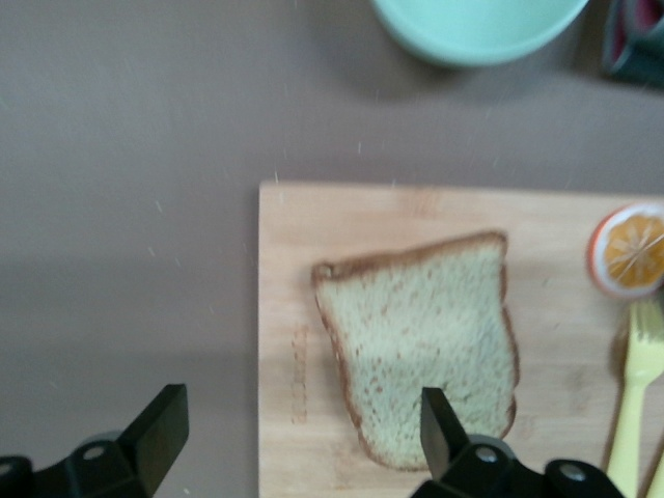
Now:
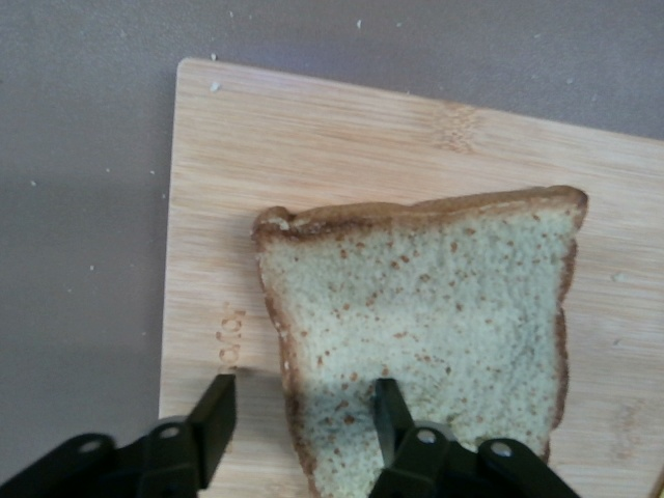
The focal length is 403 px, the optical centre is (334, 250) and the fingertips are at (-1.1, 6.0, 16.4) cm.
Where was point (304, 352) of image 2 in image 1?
[347, 348]
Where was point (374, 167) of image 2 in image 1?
[377, 230]
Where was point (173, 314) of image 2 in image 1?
[264, 333]
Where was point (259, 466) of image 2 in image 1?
[325, 431]
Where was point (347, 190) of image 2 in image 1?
[362, 246]
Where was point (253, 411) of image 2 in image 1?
[317, 391]
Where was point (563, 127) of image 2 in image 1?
[493, 192]
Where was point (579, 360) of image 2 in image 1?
[532, 341]
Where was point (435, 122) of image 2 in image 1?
[411, 200]
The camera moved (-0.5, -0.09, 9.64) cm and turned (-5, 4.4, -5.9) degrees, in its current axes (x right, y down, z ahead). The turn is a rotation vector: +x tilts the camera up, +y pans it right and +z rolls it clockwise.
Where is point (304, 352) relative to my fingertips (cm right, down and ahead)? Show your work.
In image 1: (347, 348)
Lens distortion: small
Corrected for the turn = (347, 348) rotated by (5, -4.4, 5.9) degrees = (308, 311)
Parallax in y = 311 - 352 = -41 px
Pixels from centre = 311 - 250 = 61 px
Depth = (focal length * move down - pixels from centre * move ahead) / parallax = (403 * (-0.09) - 61 * 9.64) / (-41) = (-36.27 - 588.04) / (-41) = -624.31 / (-41) = 15.2 cm
Right of the camera = (x - centre x) * depth / focal length = (304 - 334) * 15.2 / 403 = -1.1 cm
Down from the camera = (y - centre y) * depth / focal length = (352 - 250) * 15.2 / 403 = 3.8 cm
From the fingertips = (right, down, depth) - fingertips = (-1.1, 3.8, 15.2) - (-1.1, 6.0, 16.4) = (0.0, -2.2, -1.2) cm
Between the fingers? no
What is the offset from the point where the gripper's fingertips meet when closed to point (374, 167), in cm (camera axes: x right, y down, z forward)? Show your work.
In image 1: (377, 230)
Lens distortion: small
Corrected for the turn = (377, 230) rotated by (5, -4.4, 5.9) degrees = (350, 198)
Parallax in y = 198 - 167 = 31 px
Pixels from centre = 198 - 250 = -52 px
Depth = (focal length * move down - pixels from centre * move ahead) / parallax = (403 * (-0.09) - (-52) * 9.64) / 31 = (-36.27 - (-501.28)) / 31 = 465.01 / 31 = 15.0 cm
Right of the camera = (x - centre x) * depth / focal length = (374 - 334) * 15.0 / 403 = 1.5 cm
Down from the camera = (y - centre y) * depth / focal length = (167 - 250) * 15.0 / 403 = -3.1 cm
From the fingertips = (right, down, depth) - fingertips = (1.5, -3.1, 15.0) - (-1.1, 6.0, 16.4) = (2.6, -9.1, -1.4) cm
Between the fingers? no
